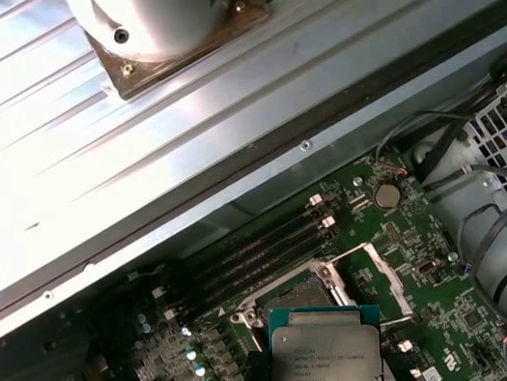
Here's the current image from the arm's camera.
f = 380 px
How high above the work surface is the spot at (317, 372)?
186 millimeters
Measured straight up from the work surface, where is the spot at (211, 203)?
158 millimeters
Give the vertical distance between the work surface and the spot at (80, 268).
160 millimeters
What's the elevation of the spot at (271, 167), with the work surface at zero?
157 millimeters
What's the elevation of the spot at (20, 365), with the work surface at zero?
123 millimeters
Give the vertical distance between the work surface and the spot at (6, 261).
0 millimeters
